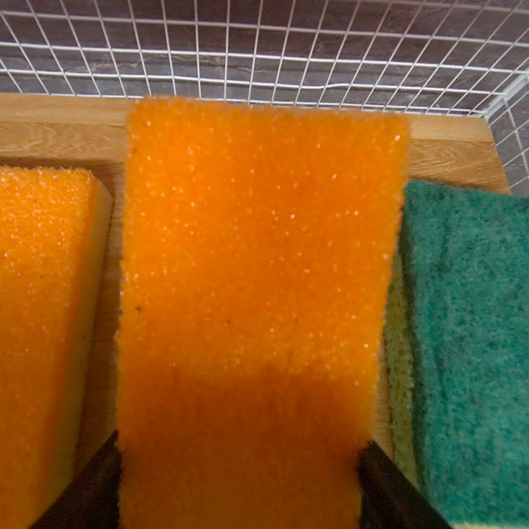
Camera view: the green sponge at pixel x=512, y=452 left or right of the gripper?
right
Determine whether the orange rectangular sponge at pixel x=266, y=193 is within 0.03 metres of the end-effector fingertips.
no
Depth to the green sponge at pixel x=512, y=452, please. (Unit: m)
0.098 metres
